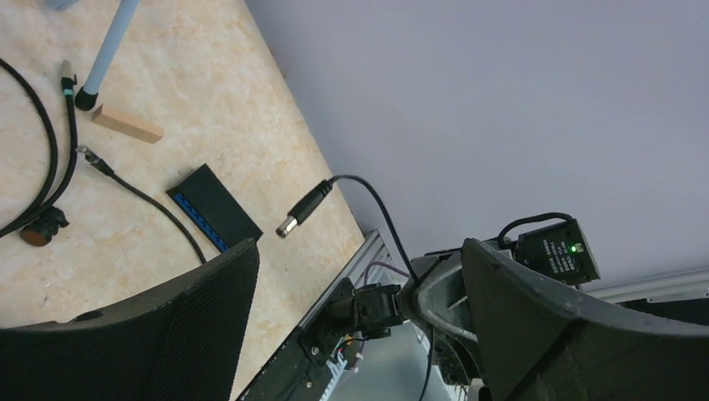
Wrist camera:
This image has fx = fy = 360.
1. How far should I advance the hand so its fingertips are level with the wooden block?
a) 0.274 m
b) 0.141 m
a) 0.274 m
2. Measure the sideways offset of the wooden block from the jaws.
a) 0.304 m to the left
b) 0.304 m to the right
a) 0.304 m to the left
